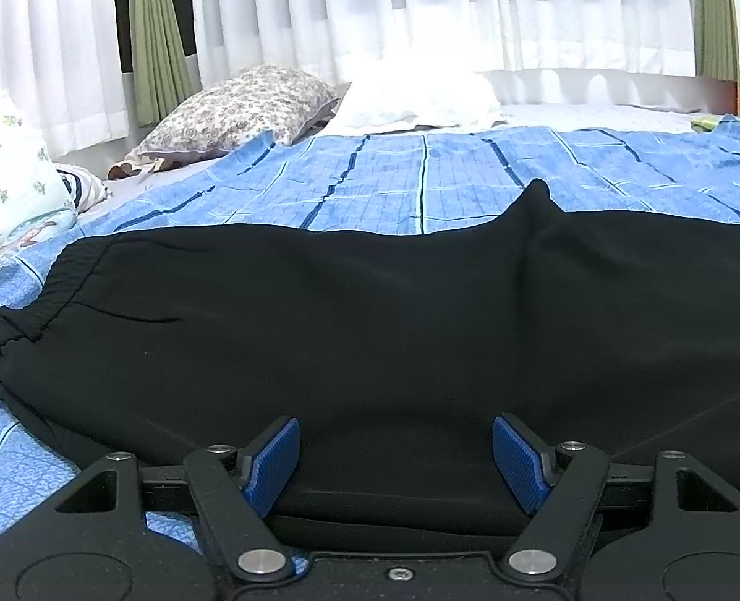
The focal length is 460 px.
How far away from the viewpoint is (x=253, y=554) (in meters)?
0.060

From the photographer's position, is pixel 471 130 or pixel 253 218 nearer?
pixel 253 218

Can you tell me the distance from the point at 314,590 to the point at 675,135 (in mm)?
926

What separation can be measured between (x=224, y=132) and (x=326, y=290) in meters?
1.012

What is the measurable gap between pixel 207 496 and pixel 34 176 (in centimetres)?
76.8

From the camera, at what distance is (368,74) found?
115.3cm

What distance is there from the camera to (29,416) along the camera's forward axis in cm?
17.8

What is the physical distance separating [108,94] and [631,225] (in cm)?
184.2

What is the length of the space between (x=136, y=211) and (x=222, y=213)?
110 millimetres

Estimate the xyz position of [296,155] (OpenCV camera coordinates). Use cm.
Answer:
(-13.5, -26.2, 80.4)

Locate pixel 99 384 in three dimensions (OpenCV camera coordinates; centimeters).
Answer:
(-13.0, 3.9, 19.1)

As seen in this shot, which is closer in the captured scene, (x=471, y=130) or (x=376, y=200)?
(x=376, y=200)

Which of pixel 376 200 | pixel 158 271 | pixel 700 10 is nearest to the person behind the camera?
pixel 158 271

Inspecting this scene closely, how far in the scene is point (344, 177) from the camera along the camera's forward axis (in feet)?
1.935

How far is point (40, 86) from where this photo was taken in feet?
3.730

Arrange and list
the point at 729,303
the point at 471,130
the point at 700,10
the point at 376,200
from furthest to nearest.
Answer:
the point at 700,10
the point at 471,130
the point at 376,200
the point at 729,303

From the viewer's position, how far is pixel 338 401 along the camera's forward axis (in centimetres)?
17.8

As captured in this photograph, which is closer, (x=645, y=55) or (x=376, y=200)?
(x=376, y=200)

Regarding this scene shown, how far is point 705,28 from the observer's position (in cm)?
126.5

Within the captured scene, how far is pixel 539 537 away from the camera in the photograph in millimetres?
62

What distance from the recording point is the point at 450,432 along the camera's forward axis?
0.525 ft

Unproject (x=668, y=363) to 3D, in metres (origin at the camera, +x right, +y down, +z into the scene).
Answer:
(0.125, 0.026, 0.164)

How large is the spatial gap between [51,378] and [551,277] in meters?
0.270
